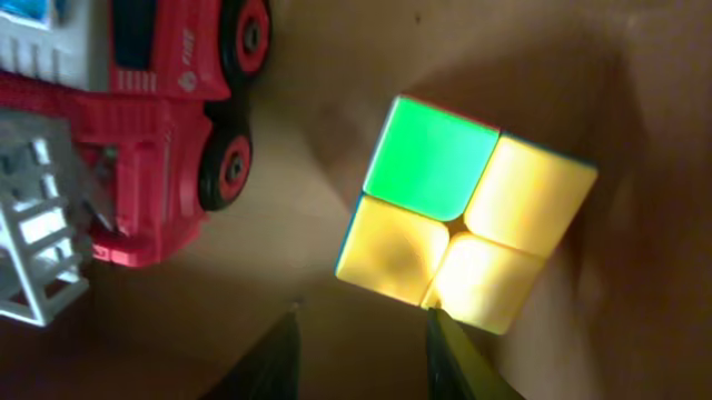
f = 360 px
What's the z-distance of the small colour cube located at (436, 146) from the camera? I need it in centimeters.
I'd say 8.8 cm.
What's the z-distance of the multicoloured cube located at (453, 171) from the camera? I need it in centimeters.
I'd say 9.0 cm.
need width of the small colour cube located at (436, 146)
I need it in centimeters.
2.6 cm, roughly.
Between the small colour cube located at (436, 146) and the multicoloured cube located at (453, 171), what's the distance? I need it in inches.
approx 0.3 in
